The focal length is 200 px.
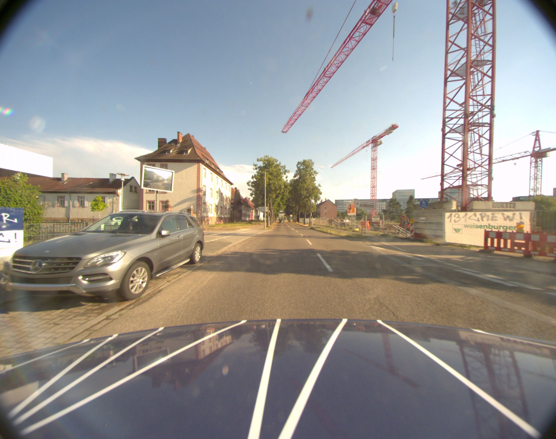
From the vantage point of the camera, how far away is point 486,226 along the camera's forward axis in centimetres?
963

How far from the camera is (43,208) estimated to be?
8.48 meters

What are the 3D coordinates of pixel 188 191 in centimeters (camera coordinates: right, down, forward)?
(-1610, -529, 3470)

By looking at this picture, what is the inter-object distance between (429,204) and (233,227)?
24.1 meters

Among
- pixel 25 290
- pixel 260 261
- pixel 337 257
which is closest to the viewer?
pixel 25 290

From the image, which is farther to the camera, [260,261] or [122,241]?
[260,261]

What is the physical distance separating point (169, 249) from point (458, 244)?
553 inches

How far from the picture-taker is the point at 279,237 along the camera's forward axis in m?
16.7

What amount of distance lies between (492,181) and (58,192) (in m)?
58.6

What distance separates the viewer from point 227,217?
5322 cm

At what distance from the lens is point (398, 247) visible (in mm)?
11383

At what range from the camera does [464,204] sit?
14.2 m

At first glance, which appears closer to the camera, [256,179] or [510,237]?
[510,237]

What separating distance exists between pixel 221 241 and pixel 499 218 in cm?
1523

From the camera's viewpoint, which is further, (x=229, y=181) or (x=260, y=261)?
(x=229, y=181)

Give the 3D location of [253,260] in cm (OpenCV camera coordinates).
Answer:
(-105, 157, 786)

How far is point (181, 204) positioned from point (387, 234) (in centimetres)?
3238

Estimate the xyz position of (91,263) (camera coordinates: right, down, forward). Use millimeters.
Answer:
(-3066, 674, 3185)

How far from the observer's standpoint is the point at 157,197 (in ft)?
114

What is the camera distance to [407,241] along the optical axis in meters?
13.6

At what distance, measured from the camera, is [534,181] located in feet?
242

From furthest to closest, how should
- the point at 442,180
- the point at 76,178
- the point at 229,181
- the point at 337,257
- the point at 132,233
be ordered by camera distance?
the point at 229,181 > the point at 76,178 > the point at 442,180 > the point at 337,257 > the point at 132,233

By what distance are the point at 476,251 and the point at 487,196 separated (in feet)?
24.5
